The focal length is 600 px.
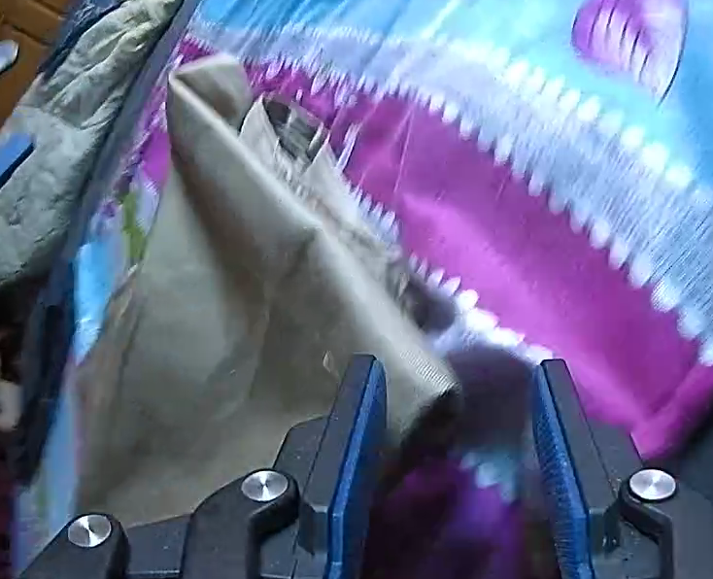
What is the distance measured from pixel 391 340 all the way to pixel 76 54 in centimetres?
151.8

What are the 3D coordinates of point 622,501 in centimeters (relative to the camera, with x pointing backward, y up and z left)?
(-7.5, -3.1, -3.6)

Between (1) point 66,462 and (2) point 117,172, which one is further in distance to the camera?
(2) point 117,172

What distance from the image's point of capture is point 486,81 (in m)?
0.193

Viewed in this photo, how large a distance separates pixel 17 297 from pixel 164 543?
1.854 m

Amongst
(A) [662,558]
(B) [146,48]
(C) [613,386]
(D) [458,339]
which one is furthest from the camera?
(B) [146,48]

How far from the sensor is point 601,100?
0.493 feet

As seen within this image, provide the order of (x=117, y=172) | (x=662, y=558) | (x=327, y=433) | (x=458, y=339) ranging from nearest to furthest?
(x=662, y=558), (x=327, y=433), (x=458, y=339), (x=117, y=172)

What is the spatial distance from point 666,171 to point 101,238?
0.855m

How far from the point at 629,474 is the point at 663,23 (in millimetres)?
126

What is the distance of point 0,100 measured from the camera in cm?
170.3

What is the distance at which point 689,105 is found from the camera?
0.128m

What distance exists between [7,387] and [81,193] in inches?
26.68

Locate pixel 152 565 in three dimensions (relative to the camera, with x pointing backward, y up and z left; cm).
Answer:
(-7.6, -4.0, 3.0)

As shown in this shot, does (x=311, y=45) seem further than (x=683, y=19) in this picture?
Yes

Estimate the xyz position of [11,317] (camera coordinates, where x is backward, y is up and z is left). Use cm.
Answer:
(-170.0, -11.8, 112.5)

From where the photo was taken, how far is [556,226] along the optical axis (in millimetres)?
152

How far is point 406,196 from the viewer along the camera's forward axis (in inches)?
7.83

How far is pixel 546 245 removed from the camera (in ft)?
0.503

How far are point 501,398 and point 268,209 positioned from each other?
0.083 metres

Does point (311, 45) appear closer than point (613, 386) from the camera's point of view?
No

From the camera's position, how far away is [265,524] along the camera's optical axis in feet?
0.259

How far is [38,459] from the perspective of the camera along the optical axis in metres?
0.849
